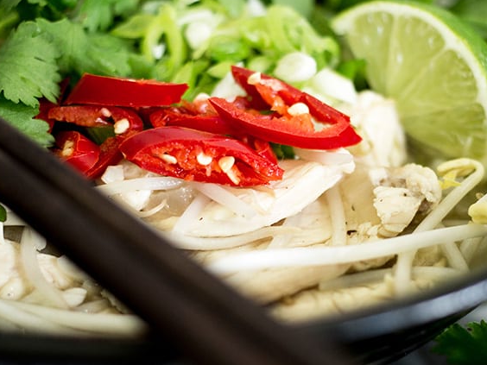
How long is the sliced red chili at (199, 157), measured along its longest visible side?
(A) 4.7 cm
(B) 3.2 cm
B
